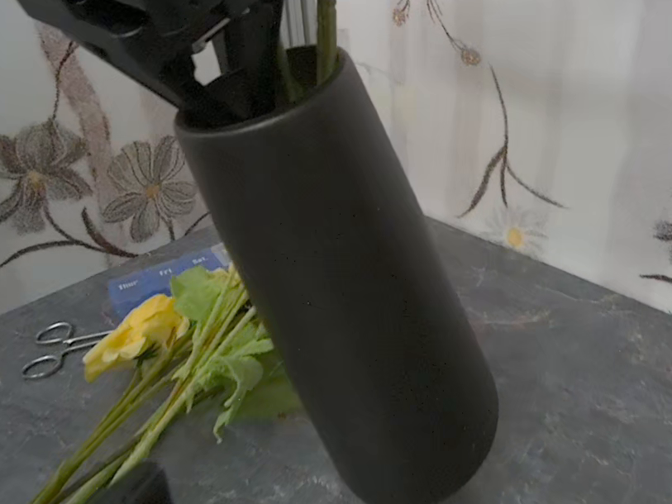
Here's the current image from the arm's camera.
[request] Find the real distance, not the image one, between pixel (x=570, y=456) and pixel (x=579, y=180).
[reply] 23.7 centimetres
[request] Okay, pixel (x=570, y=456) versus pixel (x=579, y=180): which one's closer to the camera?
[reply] Pixel (x=570, y=456)
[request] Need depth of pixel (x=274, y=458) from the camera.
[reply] 39.4 centimetres
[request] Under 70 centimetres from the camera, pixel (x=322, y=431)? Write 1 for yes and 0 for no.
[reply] 1
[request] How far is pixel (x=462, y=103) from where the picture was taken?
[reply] 56.3 centimetres
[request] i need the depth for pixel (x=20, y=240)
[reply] 60.1 centimetres
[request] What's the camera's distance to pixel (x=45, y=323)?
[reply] 55.2 centimetres
